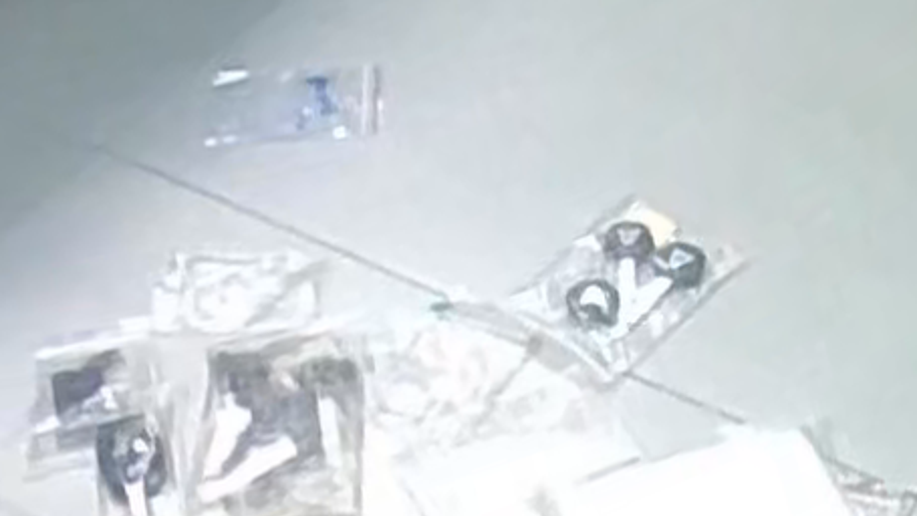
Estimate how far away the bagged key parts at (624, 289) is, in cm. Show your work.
Endpoints: (505, 307), (742, 263)
True size ≈ 14.8 cm
Apparent size = √((742 − 505)² + (307 − 263)²) = 241 px
Focal length ≈ 1530 px
Distance = focal length × true size ÷ apparent size = 1530 × 14.8 ÷ 241 = 94.0 cm
